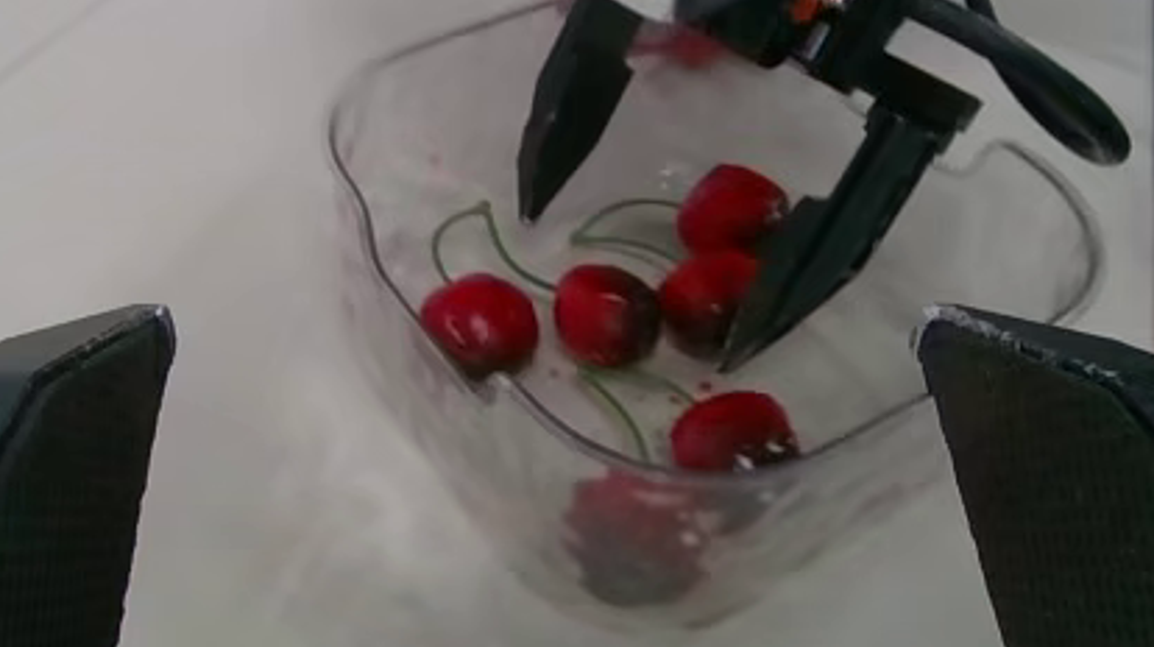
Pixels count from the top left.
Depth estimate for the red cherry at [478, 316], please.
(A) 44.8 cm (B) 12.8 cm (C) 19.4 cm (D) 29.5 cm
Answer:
D
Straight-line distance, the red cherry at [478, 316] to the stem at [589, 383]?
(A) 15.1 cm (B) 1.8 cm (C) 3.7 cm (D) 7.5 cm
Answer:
C
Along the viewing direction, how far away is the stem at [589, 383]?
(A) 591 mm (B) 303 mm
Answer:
B
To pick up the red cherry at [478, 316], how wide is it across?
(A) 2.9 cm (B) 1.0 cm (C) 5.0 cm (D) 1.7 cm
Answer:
A
